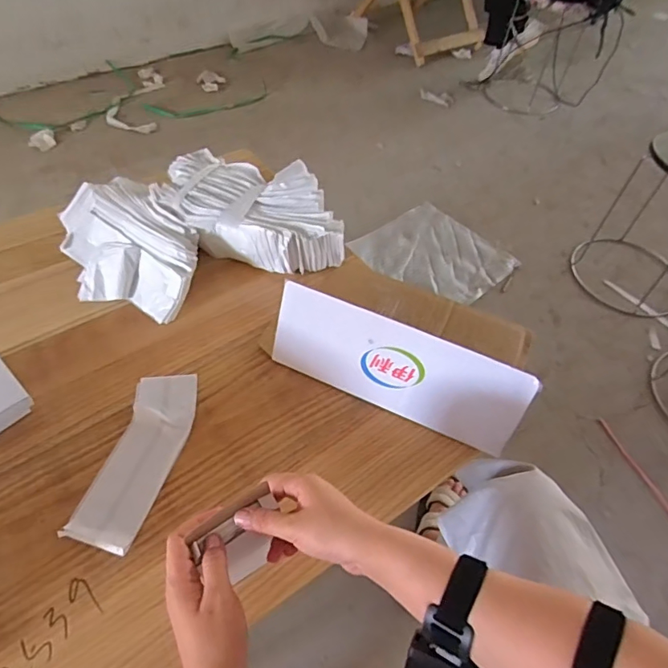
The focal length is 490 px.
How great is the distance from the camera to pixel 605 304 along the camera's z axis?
1483 mm

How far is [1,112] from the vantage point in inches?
77.54

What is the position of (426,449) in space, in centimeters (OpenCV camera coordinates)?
(11.9, 14.8, 62.7)

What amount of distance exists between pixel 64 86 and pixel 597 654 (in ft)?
8.428

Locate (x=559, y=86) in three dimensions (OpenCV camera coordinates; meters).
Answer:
(1.085, -1.193, 2.358)

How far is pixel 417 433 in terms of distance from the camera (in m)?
0.643

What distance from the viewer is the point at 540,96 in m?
2.323

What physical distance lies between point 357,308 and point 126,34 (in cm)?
223.6

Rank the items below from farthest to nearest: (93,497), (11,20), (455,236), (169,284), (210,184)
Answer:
(11,20) > (455,236) > (210,184) > (169,284) > (93,497)

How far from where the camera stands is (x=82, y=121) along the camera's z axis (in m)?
1.948

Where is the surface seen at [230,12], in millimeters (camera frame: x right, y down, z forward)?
(-506, -1564, 2381)

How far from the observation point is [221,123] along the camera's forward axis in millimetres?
2012

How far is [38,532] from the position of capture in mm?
543

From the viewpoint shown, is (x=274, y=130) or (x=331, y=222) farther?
(x=274, y=130)

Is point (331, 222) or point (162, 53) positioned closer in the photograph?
point (331, 222)

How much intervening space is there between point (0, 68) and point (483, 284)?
2102mm

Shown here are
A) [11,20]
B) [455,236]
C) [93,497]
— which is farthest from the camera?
[11,20]

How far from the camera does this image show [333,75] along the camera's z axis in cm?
232.6

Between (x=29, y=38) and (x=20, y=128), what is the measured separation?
442mm

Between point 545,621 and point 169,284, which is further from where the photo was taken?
point 169,284

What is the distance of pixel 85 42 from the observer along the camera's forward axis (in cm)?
211.0

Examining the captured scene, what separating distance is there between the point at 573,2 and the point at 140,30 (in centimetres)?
186.3

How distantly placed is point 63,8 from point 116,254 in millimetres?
1920
